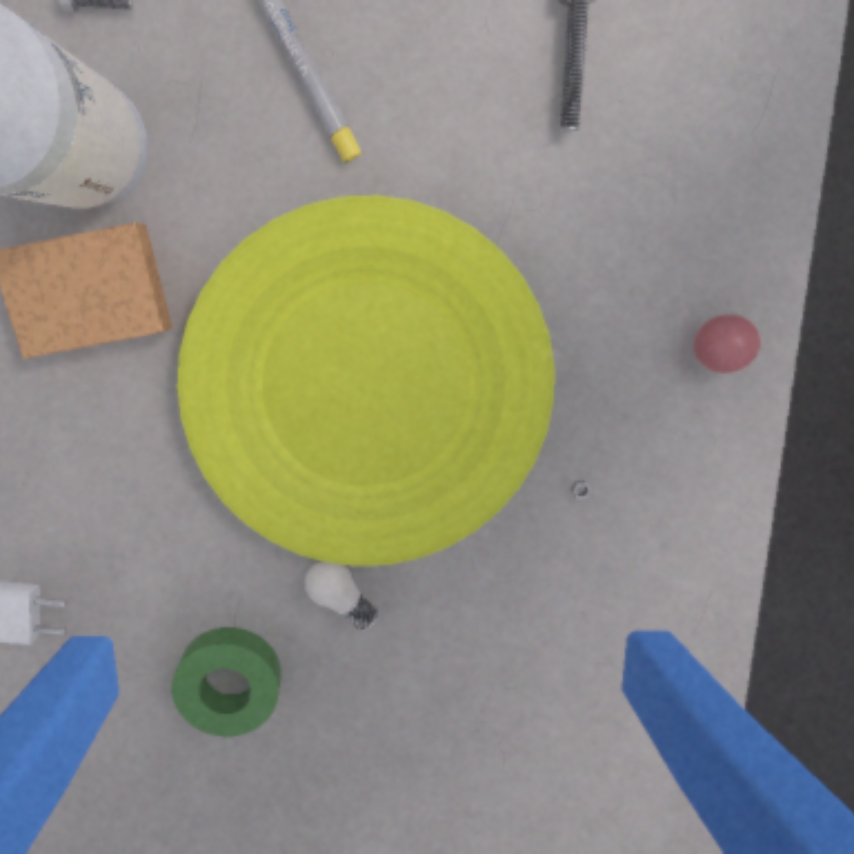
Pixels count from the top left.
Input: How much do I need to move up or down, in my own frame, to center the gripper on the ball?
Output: 2.0cm up
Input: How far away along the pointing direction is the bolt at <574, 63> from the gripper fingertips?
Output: 26.3cm
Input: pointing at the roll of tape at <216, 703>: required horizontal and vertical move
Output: 9.2cm left, then 20.7cm down
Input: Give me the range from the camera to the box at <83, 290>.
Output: 34.1cm
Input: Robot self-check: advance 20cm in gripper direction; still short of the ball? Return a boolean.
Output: true
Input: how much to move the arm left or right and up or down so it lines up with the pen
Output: 2.7cm left, then 14.8cm up
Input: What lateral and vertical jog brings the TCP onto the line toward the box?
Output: 14.5cm left, then 4.6cm up
